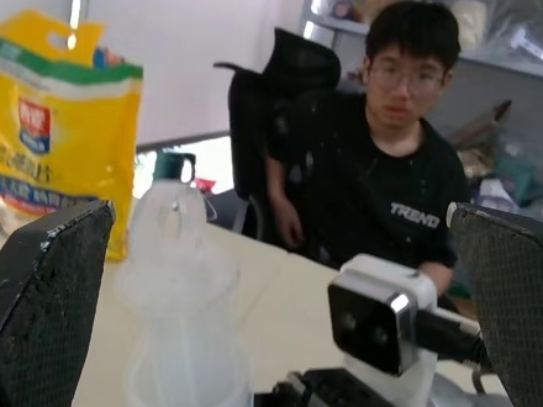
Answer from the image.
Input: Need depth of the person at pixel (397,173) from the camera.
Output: 1087 millimeters
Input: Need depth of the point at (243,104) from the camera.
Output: 1156 millimeters
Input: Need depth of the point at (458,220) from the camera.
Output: 99 millimeters
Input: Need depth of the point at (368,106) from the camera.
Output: 1050 millimeters
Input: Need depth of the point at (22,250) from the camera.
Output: 70 millimeters
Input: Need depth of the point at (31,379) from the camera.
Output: 64 millimeters
